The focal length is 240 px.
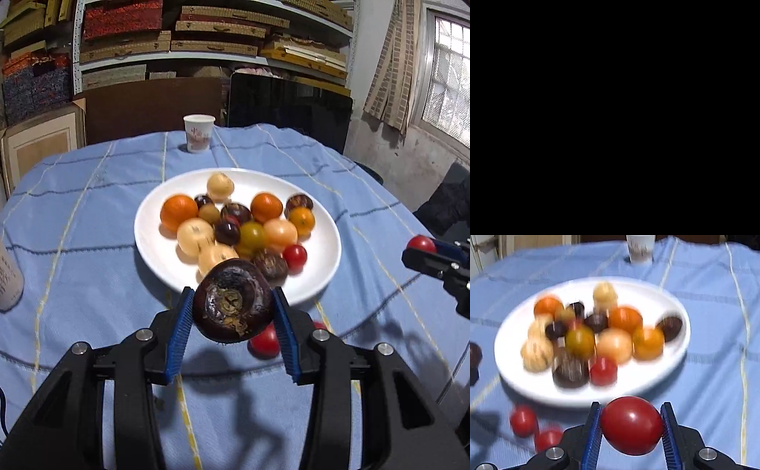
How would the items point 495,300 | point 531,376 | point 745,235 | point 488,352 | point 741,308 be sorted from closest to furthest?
point 531,376, point 488,352, point 741,308, point 495,300, point 745,235

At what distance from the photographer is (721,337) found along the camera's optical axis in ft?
1.018

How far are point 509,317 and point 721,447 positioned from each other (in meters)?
0.323

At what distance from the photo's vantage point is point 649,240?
0.491 metres

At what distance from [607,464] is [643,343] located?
13.6 cm

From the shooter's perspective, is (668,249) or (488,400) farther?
(668,249)

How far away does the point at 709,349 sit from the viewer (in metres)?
0.296

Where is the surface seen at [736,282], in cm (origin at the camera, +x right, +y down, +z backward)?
(25.6, -14.9, -44.1)

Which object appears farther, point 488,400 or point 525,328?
point 525,328

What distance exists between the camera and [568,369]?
0.248 metres

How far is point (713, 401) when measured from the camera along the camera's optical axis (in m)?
0.227

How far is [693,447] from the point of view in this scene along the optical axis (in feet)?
0.258

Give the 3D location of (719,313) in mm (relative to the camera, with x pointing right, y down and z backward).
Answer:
(170, -63, -357)

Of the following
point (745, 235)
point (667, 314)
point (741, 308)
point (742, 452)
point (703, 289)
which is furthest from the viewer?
point (745, 235)

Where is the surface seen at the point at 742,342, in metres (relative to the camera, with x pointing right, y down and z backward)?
(0.164, -0.012, -0.275)

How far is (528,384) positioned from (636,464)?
14.8 centimetres

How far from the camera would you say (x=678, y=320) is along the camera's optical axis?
0.936 ft

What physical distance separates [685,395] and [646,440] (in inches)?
6.16

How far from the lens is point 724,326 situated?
0.330 metres

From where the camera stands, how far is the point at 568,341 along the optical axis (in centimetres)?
27.7

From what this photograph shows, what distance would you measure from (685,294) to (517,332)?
0.295m

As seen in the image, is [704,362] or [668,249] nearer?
[704,362]

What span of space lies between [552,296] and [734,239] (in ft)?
3.828
